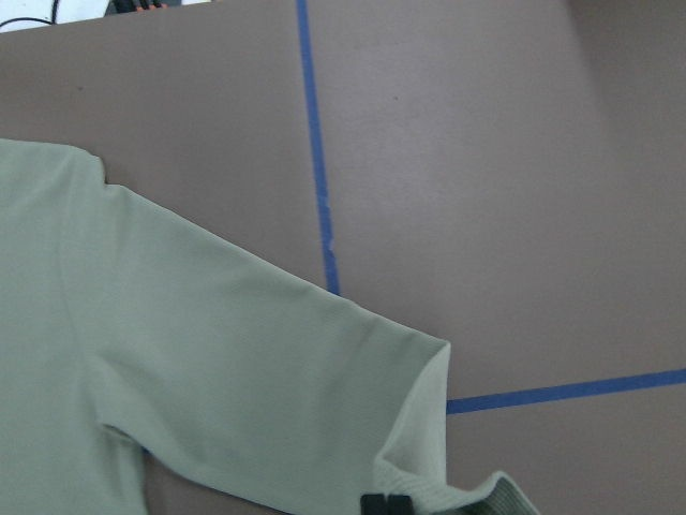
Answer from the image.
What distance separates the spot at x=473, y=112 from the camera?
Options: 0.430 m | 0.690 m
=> 0.430 m
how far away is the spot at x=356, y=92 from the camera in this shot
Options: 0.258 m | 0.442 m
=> 0.442 m
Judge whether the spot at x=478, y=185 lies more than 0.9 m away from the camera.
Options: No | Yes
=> No
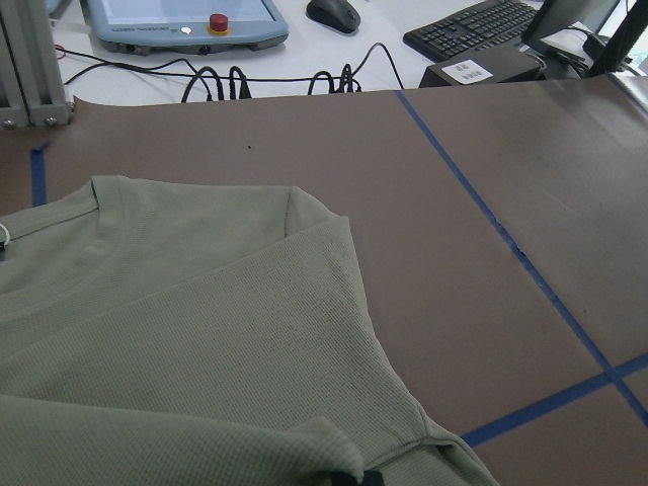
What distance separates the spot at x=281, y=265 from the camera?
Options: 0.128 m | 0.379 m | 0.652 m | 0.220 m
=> 0.379 m
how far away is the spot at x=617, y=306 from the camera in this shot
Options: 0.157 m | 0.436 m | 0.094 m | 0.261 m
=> 0.436 m
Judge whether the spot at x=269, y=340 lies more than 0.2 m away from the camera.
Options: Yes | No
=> Yes
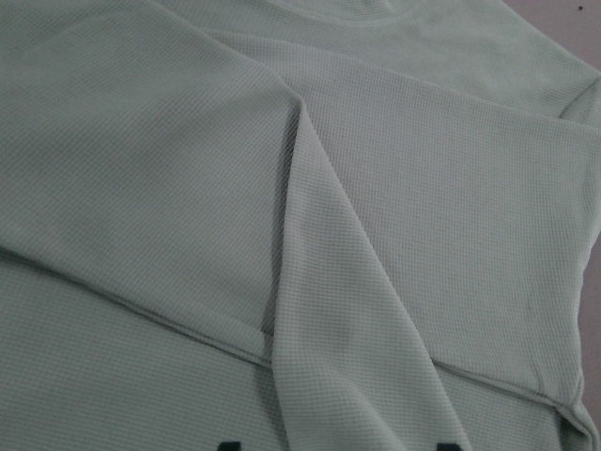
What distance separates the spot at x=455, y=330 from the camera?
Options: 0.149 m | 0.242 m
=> 0.242 m
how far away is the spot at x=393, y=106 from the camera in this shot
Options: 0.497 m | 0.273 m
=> 0.273 m
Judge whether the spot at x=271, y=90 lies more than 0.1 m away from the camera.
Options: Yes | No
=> Yes
